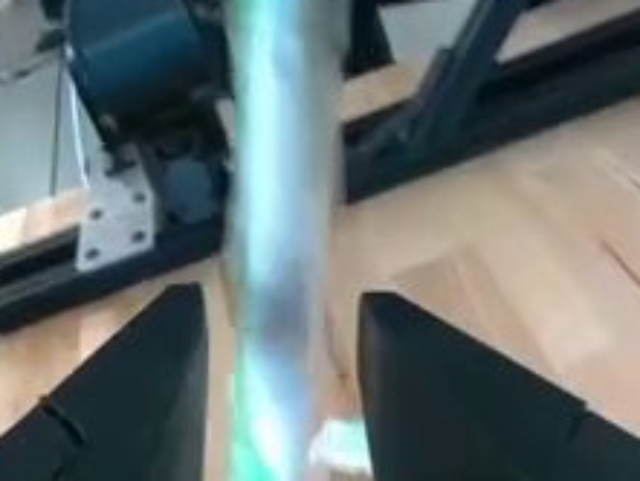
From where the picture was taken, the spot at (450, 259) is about 48.3 centimeters away.
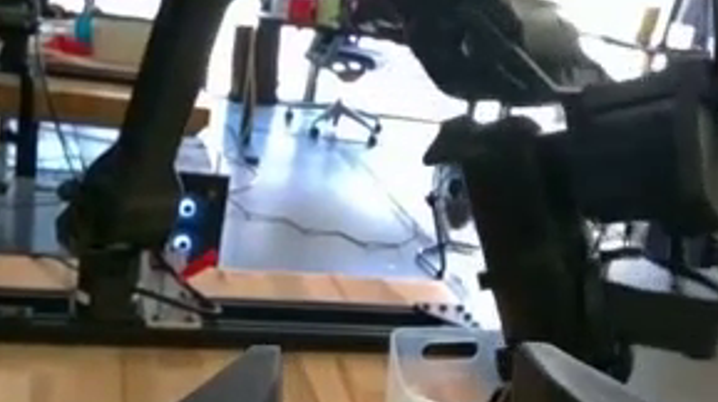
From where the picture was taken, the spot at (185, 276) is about 80.4 centimeters away.
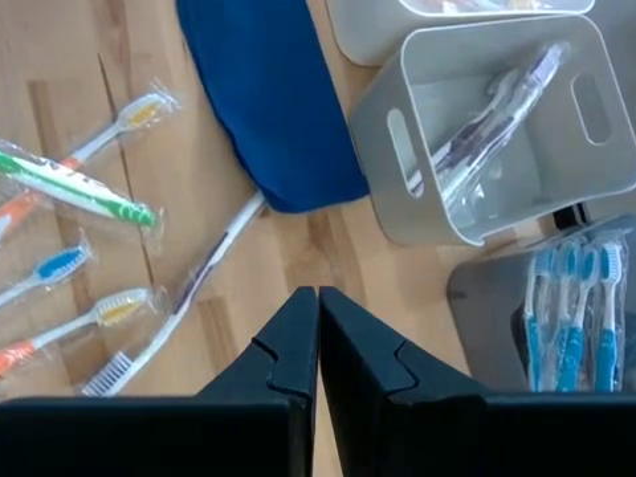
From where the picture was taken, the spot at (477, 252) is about 37.3 centimeters away.
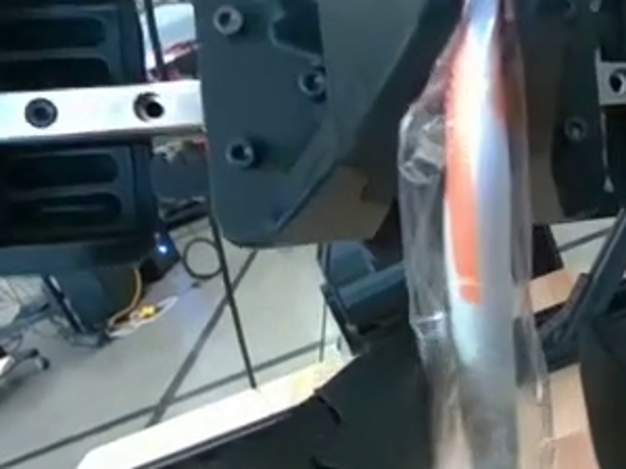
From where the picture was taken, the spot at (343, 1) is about 8.7 centimeters away.
